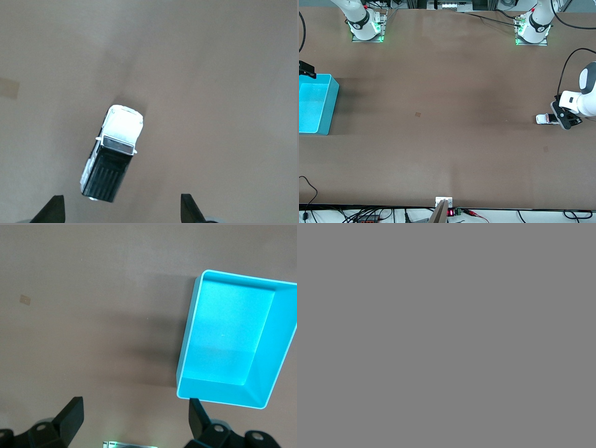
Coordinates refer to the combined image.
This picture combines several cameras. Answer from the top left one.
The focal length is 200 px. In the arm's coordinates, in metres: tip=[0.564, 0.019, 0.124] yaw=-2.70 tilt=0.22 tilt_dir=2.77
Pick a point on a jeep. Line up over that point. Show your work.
Jeep: pixel (111, 155)
Spot straight below the gripper: (116, 155)
Offset right in the picture ~ -0.006 m
Offset up in the picture ~ 0.002 m
Picture right, in the arm's axes = (cos(yaw), sin(yaw)) = (cos(-2.70), sin(-2.70)) = (-0.904, -0.427)
Picture up, in the arm's axes = (-sin(yaw), cos(yaw)) = (0.427, -0.904)
Move = offset right * picture right + offset up * picture up = -0.006 * (-0.904, -0.427) + 0.002 * (0.427, -0.904) = (0.006, 0.001) m
New position = tip + move = (0.564, 0.019) + (0.006, 0.001) = (0.570, 0.020) m
Length of the move = sqrt(0.006**2 + 0.001**2) = 0.006 m
Lined up before the move (within 0.02 m)? 0.006 < 0.02, so yes
